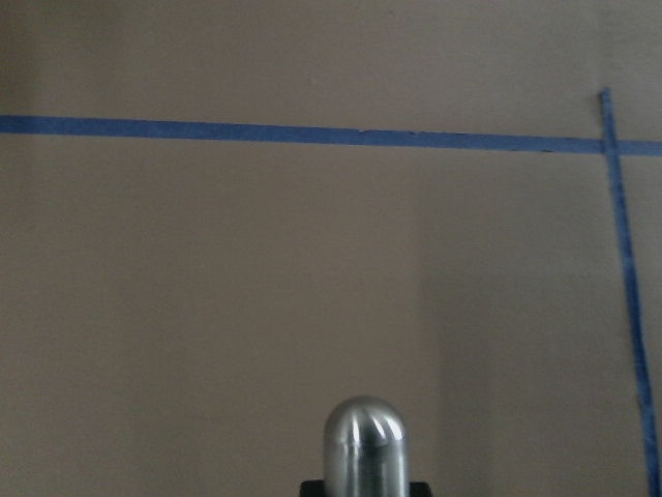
Operator: What's the depth of the point at <277, 275> in this frame? Answer in centimetres. No need to be exact.
Robot: 26
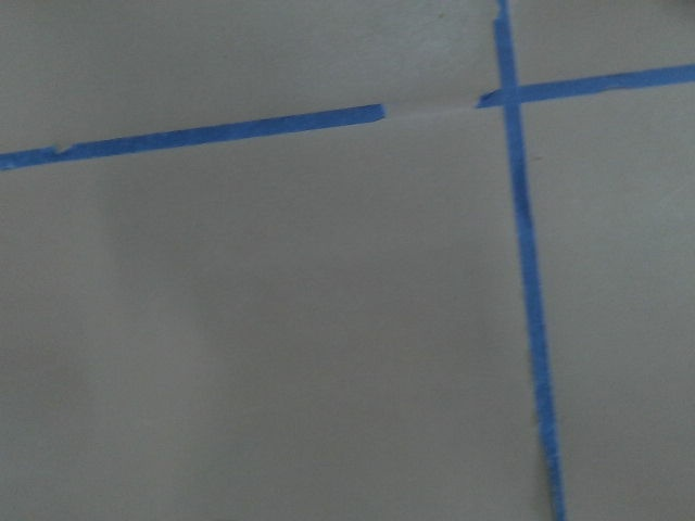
Operator: What's the depth of the point at <2, 274> in this frame? Answer in centimetres. No need to be exact.
Robot: 29
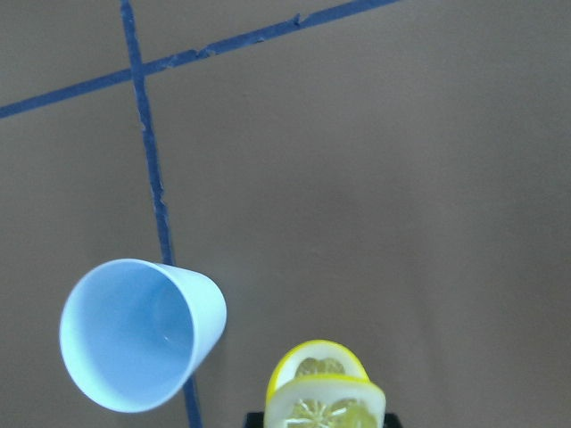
Operator: What's the depth of the point at <195, 349> in this frame? Answer in centimetres. No need to be exact.
Robot: 21
